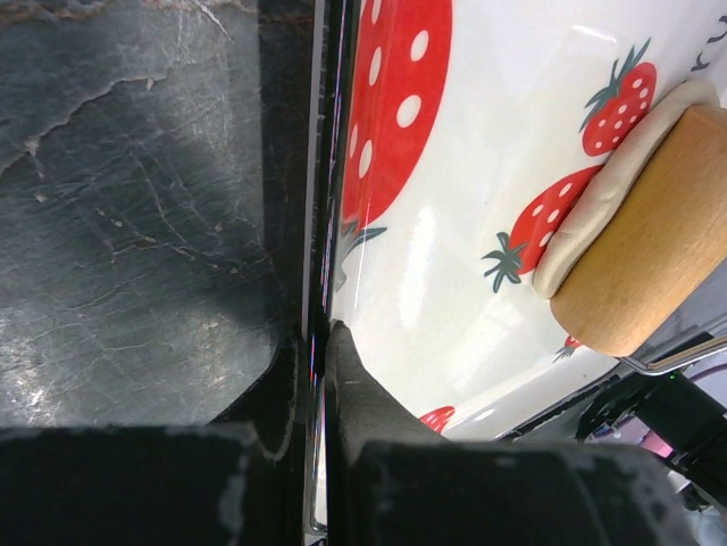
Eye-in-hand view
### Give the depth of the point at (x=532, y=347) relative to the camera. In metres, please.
0.276m

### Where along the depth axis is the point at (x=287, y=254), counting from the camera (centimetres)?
12.9cm

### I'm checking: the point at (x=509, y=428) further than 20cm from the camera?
yes

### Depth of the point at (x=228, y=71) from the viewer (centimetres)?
9.0cm

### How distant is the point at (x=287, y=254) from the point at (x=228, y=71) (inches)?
2.0in

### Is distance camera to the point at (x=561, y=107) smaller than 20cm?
yes

